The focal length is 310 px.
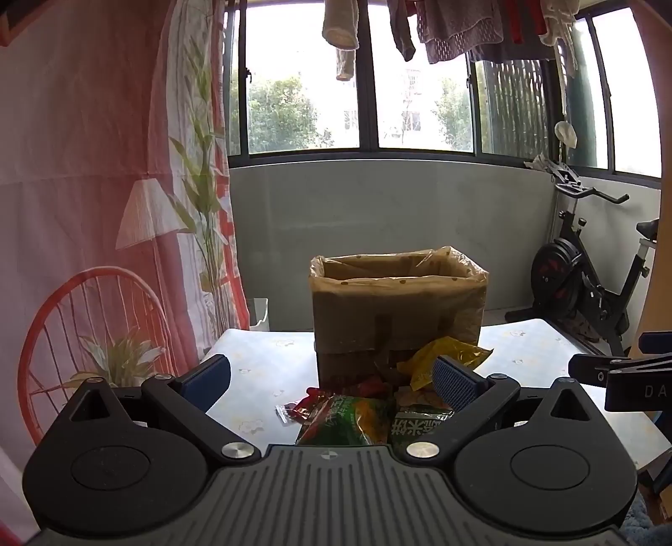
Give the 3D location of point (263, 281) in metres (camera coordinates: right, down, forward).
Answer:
(-0.378, -0.018, 1.788)

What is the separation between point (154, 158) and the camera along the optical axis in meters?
0.532

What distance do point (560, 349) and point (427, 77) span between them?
1775mm

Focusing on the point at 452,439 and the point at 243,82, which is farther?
the point at 243,82

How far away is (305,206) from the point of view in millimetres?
1671

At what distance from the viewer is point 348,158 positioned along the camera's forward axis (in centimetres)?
172.6

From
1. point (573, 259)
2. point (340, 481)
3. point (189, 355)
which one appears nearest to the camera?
point (340, 481)

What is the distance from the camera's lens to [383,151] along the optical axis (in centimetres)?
173.0

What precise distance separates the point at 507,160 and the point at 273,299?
1791 millimetres

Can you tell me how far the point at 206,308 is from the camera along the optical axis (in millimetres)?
802

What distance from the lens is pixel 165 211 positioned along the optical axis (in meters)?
0.590

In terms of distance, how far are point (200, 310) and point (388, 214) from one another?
1.254 m

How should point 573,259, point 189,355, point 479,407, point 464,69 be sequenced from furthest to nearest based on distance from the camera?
point 464,69
point 573,259
point 189,355
point 479,407

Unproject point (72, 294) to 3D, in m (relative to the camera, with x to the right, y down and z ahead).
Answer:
(-0.355, 0.013, 0.327)

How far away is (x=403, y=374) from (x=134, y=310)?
19.02 inches

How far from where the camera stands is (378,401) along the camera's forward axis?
1.414 ft

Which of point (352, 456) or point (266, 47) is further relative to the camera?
point (266, 47)

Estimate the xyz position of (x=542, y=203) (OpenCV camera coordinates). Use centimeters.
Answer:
(146.9, -55.8, 176.5)

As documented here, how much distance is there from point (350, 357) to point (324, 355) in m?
0.045

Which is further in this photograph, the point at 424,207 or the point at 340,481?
the point at 424,207

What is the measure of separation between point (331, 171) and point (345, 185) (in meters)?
0.107

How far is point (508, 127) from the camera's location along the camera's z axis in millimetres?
1785

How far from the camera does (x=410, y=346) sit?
51.4 cm
